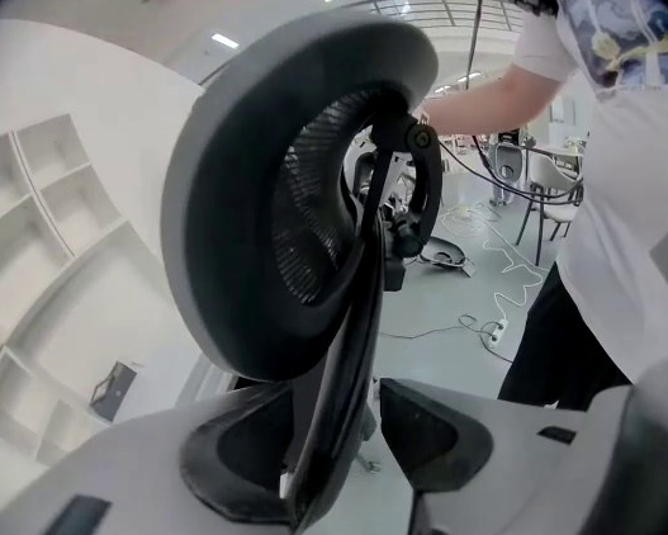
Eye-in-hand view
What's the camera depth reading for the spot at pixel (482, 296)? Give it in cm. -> Approx. 111 cm
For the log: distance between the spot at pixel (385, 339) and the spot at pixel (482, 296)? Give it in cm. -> Approx. 75 cm
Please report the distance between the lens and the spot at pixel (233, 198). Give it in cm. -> Approx. 6 cm
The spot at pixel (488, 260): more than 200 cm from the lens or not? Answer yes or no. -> No
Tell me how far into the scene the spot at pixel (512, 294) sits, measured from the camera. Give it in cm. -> Approx. 101 cm
